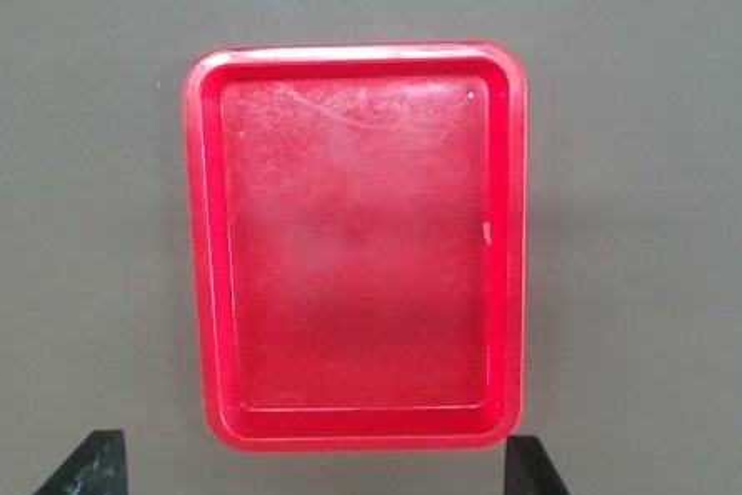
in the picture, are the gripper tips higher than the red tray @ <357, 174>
no
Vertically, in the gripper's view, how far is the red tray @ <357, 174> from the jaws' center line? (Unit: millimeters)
up 49mm
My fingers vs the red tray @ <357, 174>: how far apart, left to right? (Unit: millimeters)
right 9mm
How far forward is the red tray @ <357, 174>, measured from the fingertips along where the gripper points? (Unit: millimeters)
~383mm
